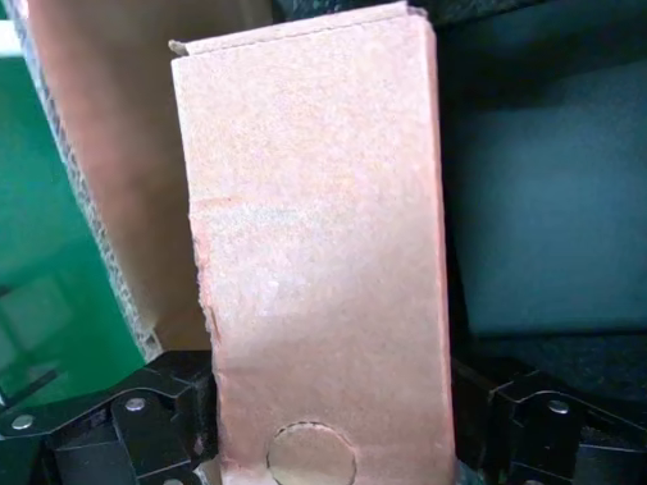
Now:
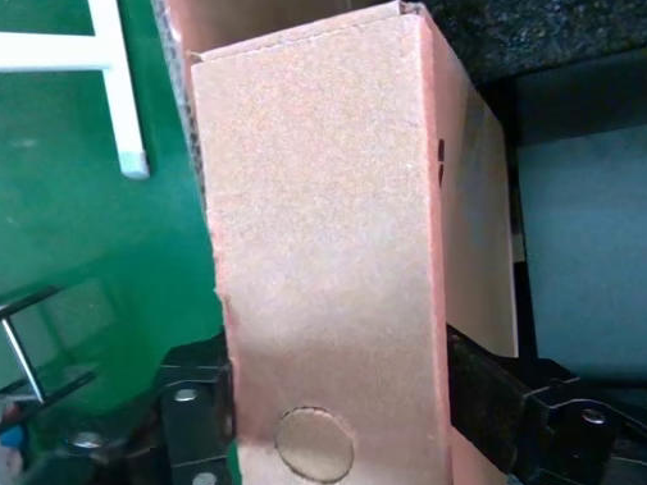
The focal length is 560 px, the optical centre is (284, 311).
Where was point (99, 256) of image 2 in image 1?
[48, 251]
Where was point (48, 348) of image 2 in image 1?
[5, 350]
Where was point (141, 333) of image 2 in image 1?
[99, 326]
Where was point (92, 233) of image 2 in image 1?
[39, 228]
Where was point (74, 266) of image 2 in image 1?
[24, 264]
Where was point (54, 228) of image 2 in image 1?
out of view
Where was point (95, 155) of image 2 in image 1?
[34, 147]
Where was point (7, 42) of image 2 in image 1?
out of view
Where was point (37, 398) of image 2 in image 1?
out of view
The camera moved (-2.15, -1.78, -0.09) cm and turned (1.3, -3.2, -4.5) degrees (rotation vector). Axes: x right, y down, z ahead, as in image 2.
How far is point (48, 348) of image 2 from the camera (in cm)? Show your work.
Match in image 1: (5, 350)
Lens distortion: small
With the camera's turn undone = (5, 350) rotated by (-1.3, 3.2, 4.5) degrees = (40, 341)
Shift in x = 40 - 48 = -8 px, too small to triangulate
Depth: about 153.8 cm
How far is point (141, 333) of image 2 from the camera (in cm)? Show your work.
Match in image 1: (99, 326)
Lens distortion: small
With the camera's turn undone = (99, 326) rotated by (-1.3, 3.2, 4.5) degrees = (132, 325)
Shift in x = 132 - 141 = -9 px, too small to triangulate
Depth: about 134.9 cm
